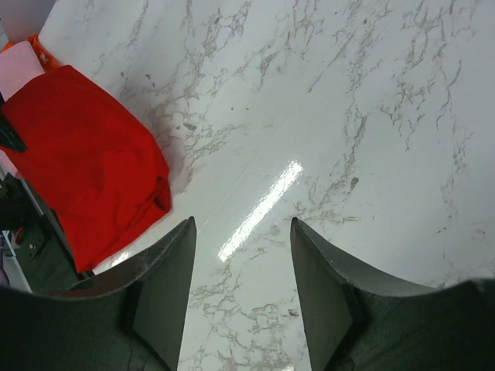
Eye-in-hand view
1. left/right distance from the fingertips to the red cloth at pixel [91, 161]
20.8 cm to the left
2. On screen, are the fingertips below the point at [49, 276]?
no
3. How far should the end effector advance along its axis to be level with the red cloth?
21.3 cm
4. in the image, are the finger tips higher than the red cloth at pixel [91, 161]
no
